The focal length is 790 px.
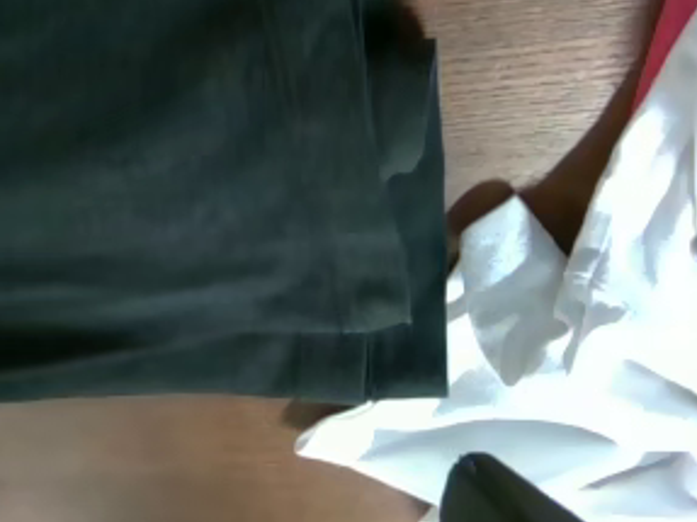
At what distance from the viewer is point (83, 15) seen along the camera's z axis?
0.21m

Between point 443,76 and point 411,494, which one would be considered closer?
point 443,76

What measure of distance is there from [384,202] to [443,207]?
2.3 centimetres

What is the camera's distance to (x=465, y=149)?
0.24 metres

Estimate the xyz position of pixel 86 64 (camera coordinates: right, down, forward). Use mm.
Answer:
(-77, -58, 220)

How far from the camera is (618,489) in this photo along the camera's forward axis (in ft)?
0.97

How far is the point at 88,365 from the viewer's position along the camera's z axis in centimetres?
27.9

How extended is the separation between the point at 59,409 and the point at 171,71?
15.5cm

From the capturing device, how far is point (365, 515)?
337mm

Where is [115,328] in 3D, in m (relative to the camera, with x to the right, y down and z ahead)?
(-0.082, 0.024, 0.271)

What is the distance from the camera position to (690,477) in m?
0.29

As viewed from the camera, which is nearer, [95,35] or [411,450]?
[95,35]

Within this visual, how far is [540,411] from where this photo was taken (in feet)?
0.87

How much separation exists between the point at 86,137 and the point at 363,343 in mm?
111

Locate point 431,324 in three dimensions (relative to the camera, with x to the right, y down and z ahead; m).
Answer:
(0.025, 0.020, 0.263)

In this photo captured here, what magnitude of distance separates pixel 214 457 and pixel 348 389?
0.08 meters

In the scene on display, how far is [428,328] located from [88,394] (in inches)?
5.09

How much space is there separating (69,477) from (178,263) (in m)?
0.13

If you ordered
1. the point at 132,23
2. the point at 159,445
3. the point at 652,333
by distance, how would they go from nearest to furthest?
1. the point at 132,23
2. the point at 652,333
3. the point at 159,445

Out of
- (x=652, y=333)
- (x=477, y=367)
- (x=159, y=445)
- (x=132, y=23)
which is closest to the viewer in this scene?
(x=132, y=23)

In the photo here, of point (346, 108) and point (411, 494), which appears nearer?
point (346, 108)

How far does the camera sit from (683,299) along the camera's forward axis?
249 millimetres

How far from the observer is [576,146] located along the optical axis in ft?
0.81
